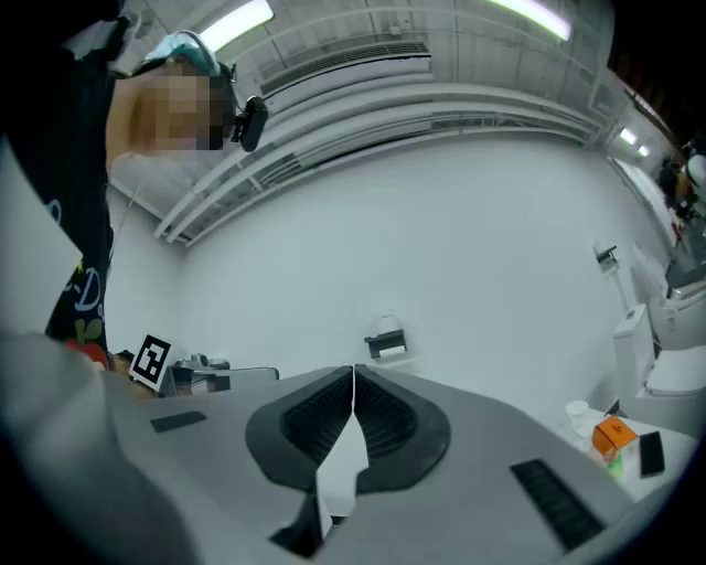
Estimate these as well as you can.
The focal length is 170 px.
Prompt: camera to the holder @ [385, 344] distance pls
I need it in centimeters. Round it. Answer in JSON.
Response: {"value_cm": 73}

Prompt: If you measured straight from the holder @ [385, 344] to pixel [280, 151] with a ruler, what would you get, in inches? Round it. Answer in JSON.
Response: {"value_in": 58}

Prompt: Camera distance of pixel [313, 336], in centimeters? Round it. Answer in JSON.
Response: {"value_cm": 82}

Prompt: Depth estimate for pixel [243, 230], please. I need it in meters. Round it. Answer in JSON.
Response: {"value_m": 1.29}

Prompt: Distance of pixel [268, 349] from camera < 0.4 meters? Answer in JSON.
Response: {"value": false}

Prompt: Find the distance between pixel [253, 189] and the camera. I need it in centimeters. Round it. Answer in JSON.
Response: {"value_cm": 130}

